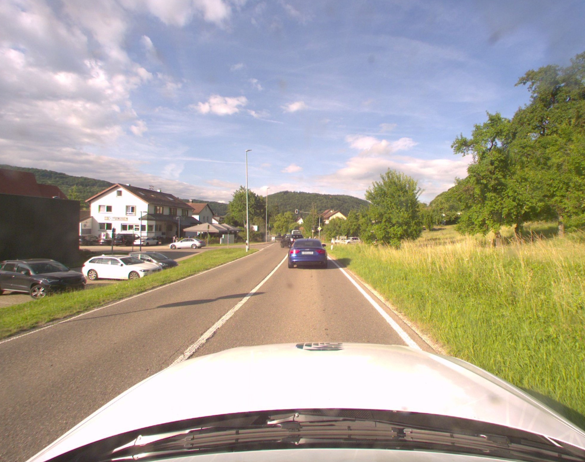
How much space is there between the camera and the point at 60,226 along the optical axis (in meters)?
26.7

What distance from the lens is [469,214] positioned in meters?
17.9

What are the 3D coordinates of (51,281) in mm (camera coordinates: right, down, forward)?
(-10675, 2229, 13729)

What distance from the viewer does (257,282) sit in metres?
9.29

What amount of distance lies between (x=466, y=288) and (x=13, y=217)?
3050cm

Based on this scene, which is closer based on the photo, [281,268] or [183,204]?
[281,268]

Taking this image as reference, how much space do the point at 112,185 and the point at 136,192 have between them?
11.4 feet

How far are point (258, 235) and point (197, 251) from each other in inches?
1248

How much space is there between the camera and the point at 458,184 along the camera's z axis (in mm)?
19181

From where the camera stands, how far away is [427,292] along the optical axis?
20.6ft

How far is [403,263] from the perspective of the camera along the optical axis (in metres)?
11.4

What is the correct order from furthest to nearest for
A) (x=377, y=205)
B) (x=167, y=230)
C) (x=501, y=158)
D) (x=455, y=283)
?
(x=167, y=230) > (x=377, y=205) > (x=501, y=158) > (x=455, y=283)

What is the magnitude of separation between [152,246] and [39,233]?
2424 cm

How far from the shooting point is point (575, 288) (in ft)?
17.0

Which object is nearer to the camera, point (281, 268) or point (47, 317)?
point (47, 317)

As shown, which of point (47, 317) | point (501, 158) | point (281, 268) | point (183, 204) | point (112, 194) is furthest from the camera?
point (183, 204)

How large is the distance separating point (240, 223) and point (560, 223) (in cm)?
6715

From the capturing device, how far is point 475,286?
621 cm

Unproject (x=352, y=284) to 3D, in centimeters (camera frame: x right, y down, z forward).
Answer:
(186, 162, 865)

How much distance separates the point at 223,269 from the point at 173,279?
9.68 feet

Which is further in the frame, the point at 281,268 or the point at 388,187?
the point at 388,187

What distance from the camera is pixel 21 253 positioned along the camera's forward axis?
79.0ft

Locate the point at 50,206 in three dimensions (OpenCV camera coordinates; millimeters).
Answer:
(-20144, -1992, 25882)
